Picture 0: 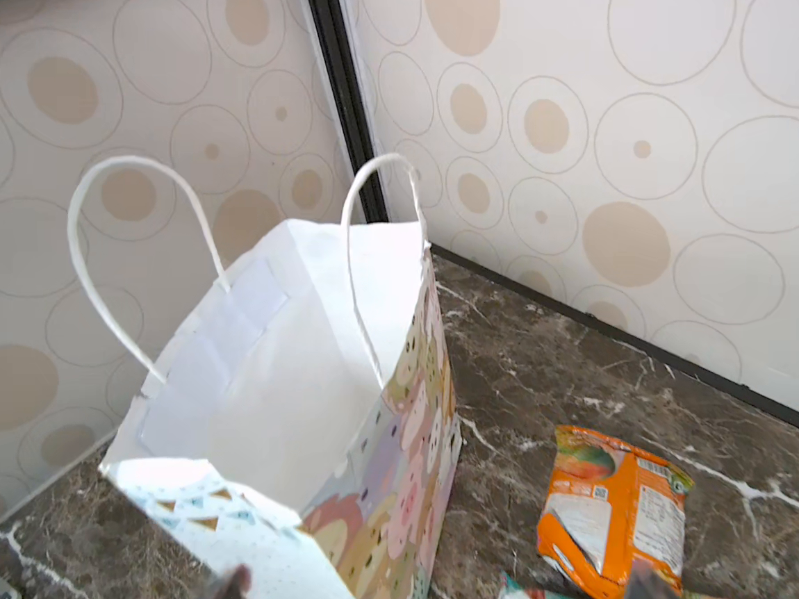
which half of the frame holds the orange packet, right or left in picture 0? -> right
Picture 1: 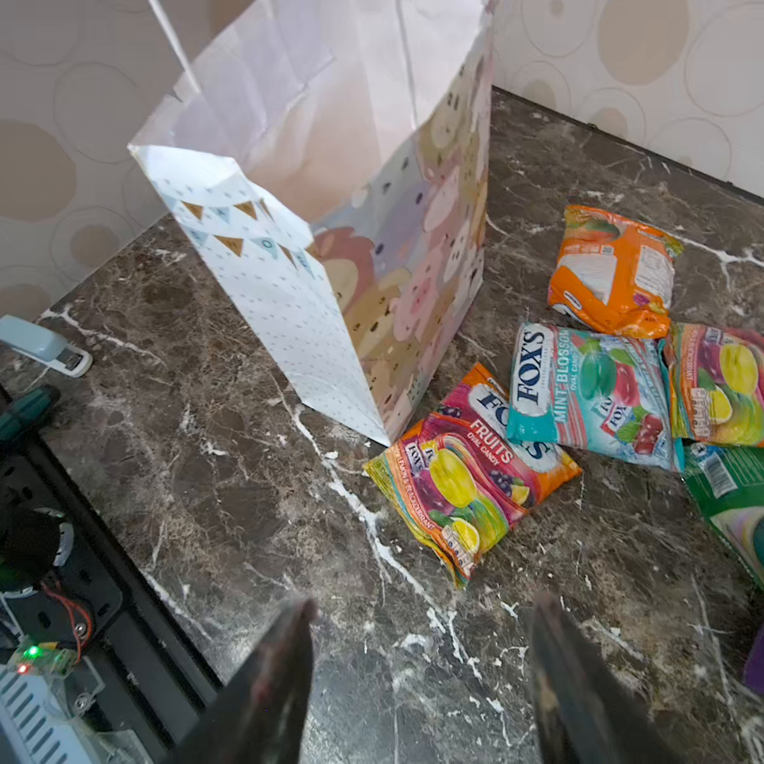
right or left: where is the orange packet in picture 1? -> right
